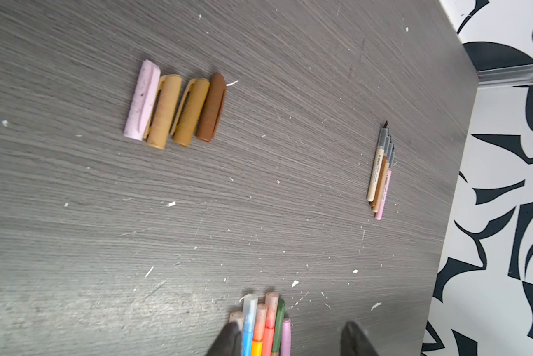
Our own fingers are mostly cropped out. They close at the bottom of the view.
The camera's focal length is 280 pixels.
How far do the fingertips need to slide left or right to match up with the pale pink pen cap at [143, 102]? -> Estimate: 0.107m left.
What is the depth gap between the gripper fingertips and the pale pink pen cap at [143, 102], along the approach direction only? -> 0.148m from the fingertips.
Compute the up-down displacement of the pale pink pen cap at [143, 102] from the gripper's pointing axis in the tool frame. -> Go 0.045m up.
